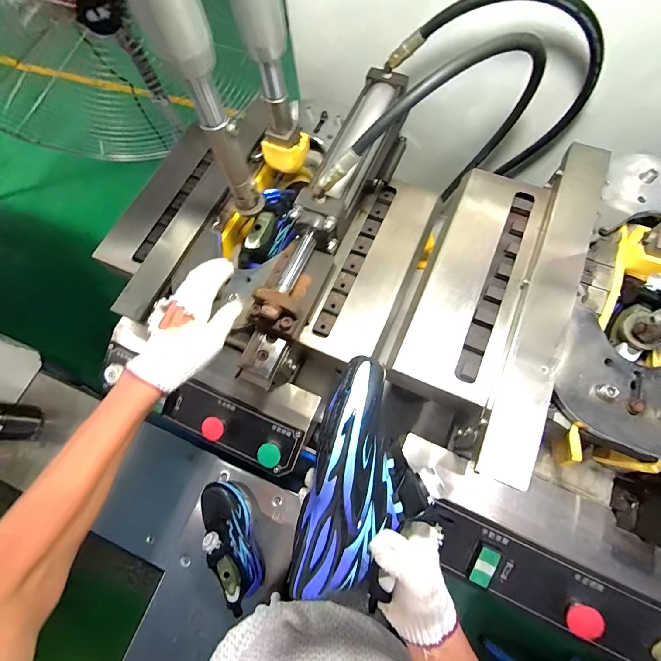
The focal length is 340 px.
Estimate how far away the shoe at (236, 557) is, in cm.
66.1
